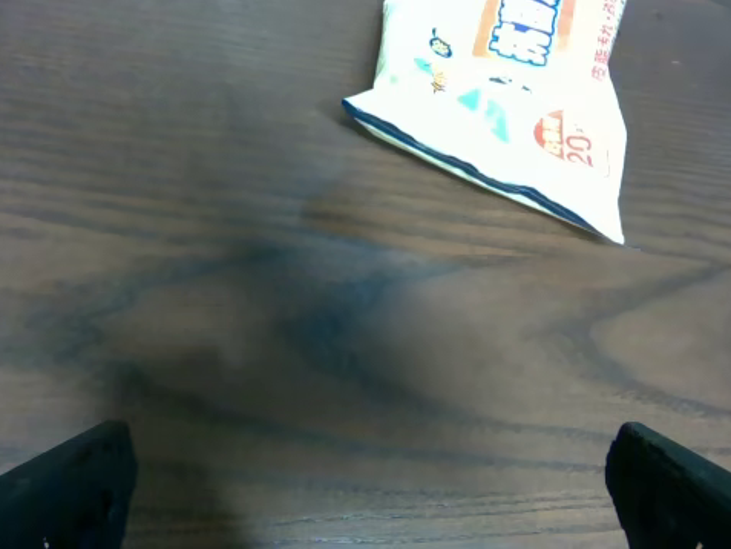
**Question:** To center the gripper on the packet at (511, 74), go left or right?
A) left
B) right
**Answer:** B)

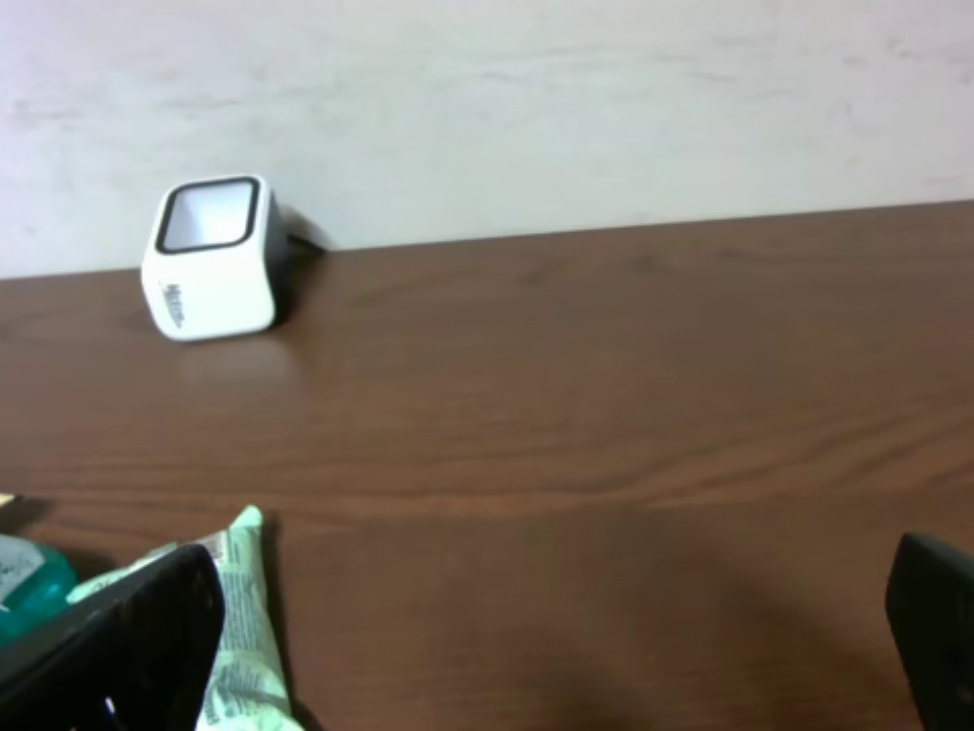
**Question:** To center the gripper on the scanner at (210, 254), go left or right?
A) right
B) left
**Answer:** B)

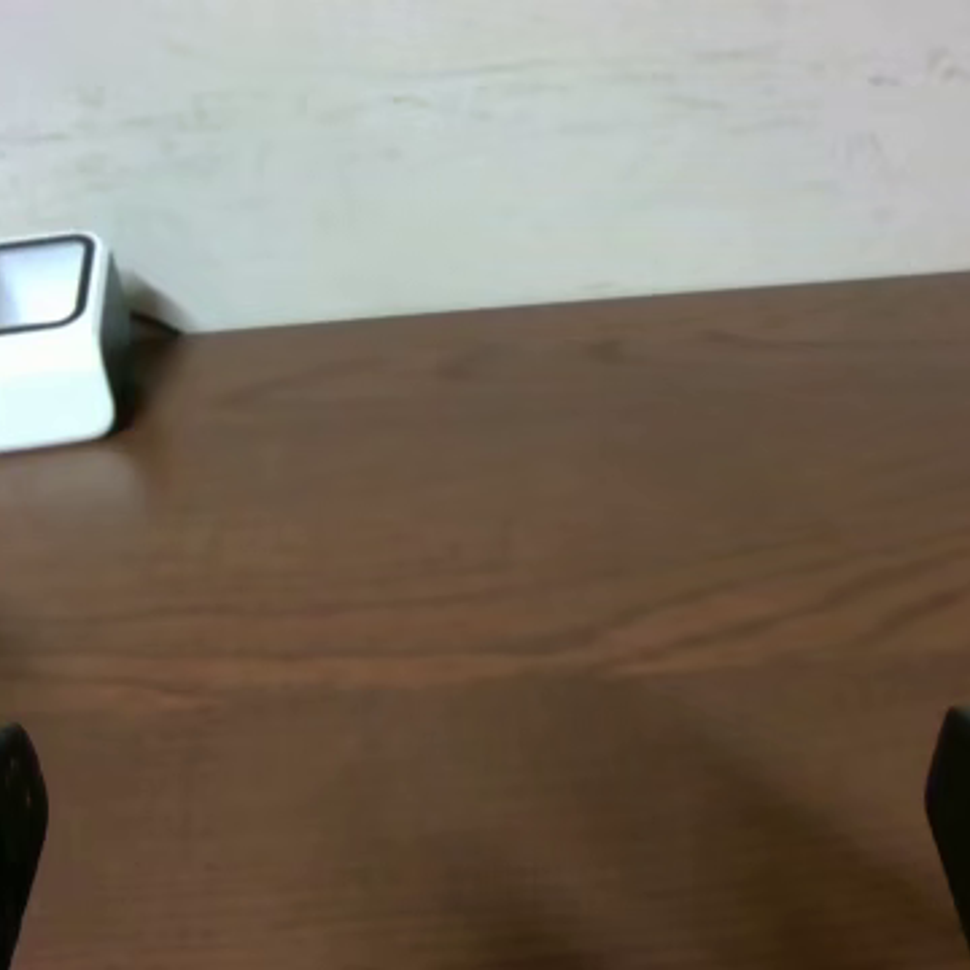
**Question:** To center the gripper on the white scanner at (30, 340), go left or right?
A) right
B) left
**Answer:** B)

